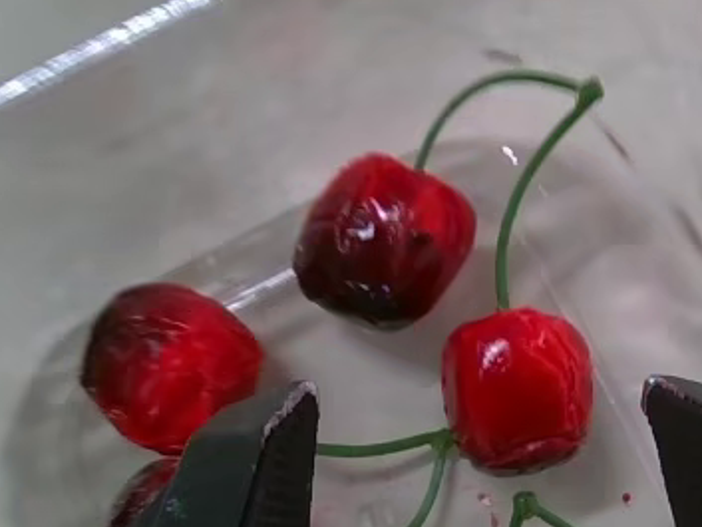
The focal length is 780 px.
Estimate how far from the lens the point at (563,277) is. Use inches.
Depth: 6.0 in.
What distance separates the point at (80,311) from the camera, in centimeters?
It's roughly 16.9 cm from the lens.
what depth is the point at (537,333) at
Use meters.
Approximately 0.136 m.
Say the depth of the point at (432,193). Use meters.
Roughly 0.145 m from the viewpoint.
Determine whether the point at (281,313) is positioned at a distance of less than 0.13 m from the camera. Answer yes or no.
No
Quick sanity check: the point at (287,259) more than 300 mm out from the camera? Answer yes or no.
No
